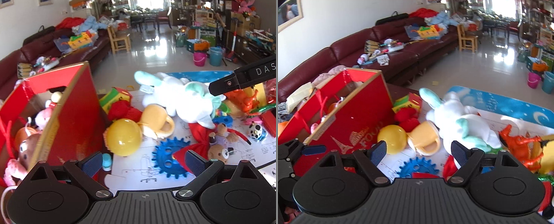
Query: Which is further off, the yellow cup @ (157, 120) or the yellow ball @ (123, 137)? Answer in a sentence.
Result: Seen from the camera, of the yellow cup @ (157, 120) and the yellow ball @ (123, 137) the further one is the yellow cup.
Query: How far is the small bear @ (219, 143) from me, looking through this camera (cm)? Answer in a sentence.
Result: Looking through the camera, the small bear @ (219, 143) is about 30.6 centimeters away.
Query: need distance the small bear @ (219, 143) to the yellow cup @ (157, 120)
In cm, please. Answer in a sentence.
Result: The estimated distance from the yellow cup @ (157, 120) to the small bear @ (219, 143) is 18.5 centimeters.
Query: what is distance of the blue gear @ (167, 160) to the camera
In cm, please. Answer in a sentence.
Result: From the viewpoint of this photo, the blue gear @ (167, 160) is 33.6 centimeters away.
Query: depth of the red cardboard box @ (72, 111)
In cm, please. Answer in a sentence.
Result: Seen from the camera, the red cardboard box @ (72, 111) lies at a depth of 27.0 centimeters.
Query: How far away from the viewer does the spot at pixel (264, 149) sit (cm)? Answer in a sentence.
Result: In camera coordinates, the spot at pixel (264, 149) has a depth of 29.6 centimeters.
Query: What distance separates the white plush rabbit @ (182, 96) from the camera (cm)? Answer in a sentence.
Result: The estimated depth of the white plush rabbit @ (182, 96) from the camera is 38.6 centimeters.
